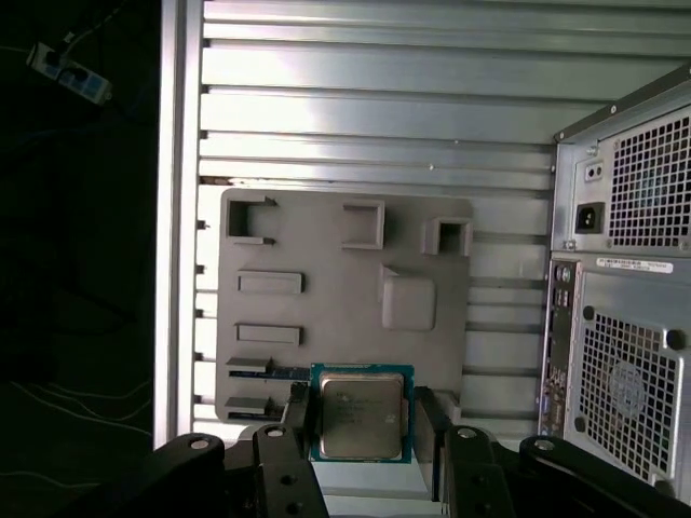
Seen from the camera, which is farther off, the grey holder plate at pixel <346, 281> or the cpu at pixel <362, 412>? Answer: The grey holder plate.
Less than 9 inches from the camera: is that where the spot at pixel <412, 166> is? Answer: No.
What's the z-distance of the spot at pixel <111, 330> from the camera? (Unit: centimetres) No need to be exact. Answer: 125 centimetres.
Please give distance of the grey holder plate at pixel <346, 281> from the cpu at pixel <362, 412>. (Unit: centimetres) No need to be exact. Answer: 22 centimetres.
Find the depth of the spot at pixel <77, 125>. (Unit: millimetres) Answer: 1207 millimetres.
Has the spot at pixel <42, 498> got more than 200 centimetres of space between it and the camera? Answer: No.
